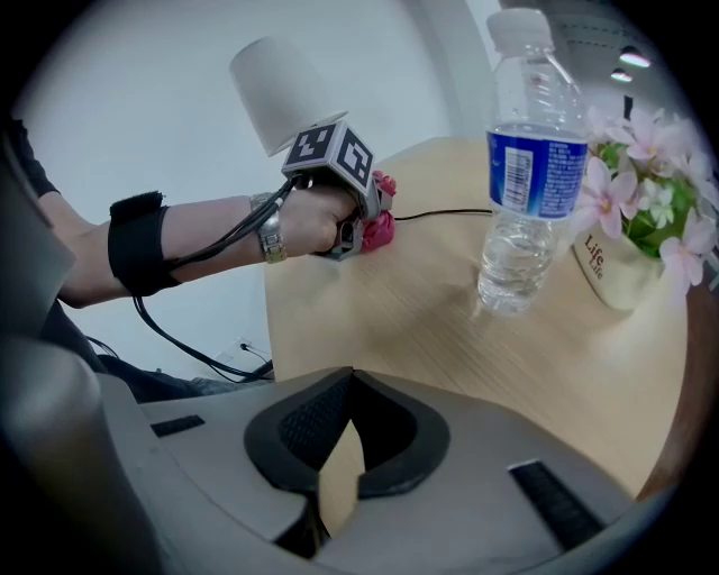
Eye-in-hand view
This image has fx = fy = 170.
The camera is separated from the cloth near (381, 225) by 0.290 meters.
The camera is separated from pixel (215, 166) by 0.448 meters.
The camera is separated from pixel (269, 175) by 0.556 meters.
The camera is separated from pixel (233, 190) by 0.523 meters.
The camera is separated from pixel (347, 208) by 0.192 meters.
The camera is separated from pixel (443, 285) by 0.203 meters.
